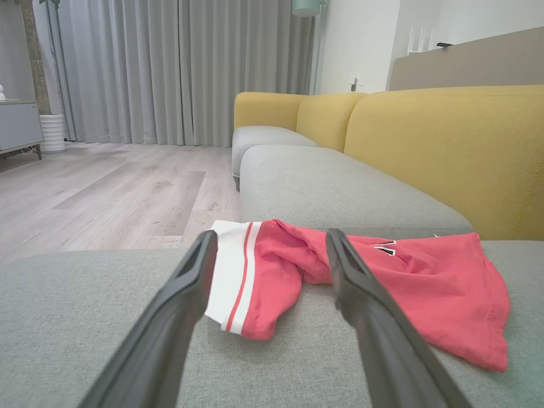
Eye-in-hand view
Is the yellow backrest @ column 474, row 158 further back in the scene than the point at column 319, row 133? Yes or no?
No

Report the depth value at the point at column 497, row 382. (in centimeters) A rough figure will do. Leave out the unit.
21

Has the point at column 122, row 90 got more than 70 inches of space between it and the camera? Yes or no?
Yes

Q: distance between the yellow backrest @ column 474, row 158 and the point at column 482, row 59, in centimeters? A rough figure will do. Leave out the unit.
64

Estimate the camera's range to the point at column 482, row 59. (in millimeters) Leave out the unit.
1107

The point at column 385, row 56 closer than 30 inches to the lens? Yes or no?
No

